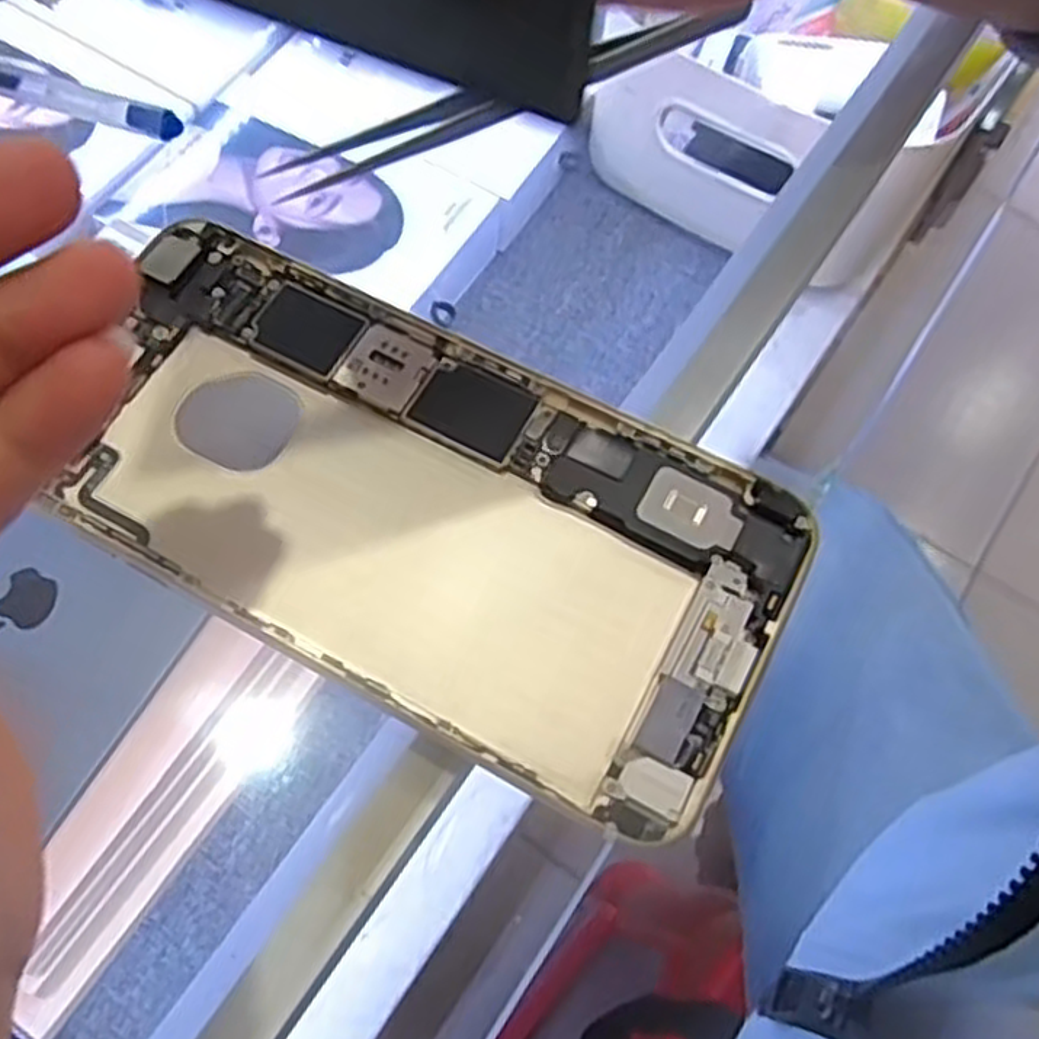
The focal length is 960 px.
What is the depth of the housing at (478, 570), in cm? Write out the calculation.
Endpoints: (123, 398), (753, 687)
Real size ≈ 14.0 cm
Size in the image = √((753 - 123)² + (687 - 398)²) = 693 px
Distance = focal length × real size / size in the image = 960 × 14.0 / 693 = 19.4 cm
